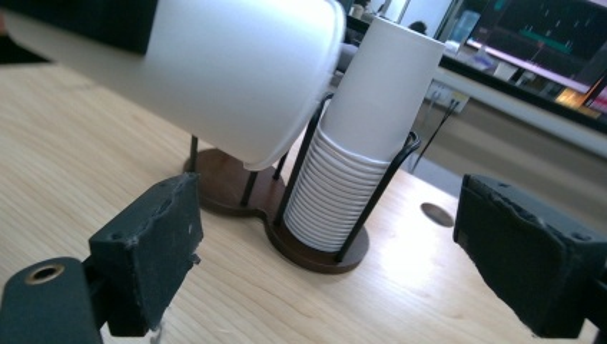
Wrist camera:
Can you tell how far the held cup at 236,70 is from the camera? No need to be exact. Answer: 4 in
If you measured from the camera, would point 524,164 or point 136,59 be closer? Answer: point 136,59
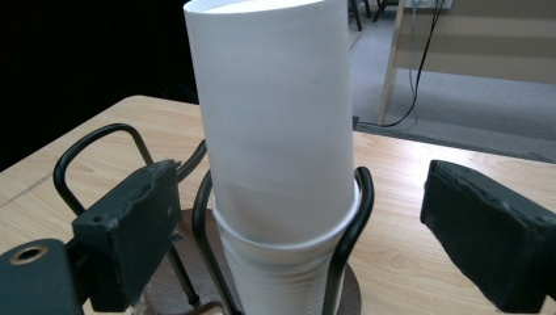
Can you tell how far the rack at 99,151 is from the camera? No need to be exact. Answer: 16 in
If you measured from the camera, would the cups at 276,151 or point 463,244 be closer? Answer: point 463,244
